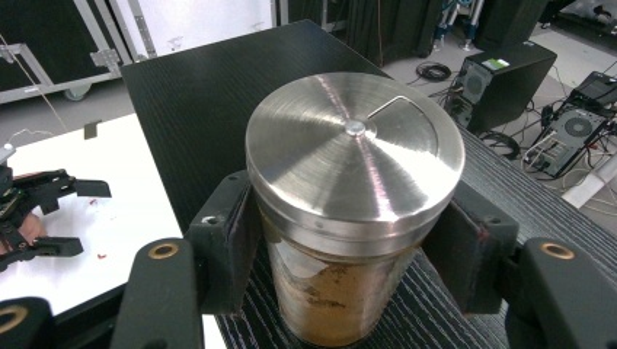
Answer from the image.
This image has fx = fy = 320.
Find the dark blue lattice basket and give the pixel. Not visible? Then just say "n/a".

n/a

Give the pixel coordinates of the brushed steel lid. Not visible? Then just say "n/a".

x=354, y=149

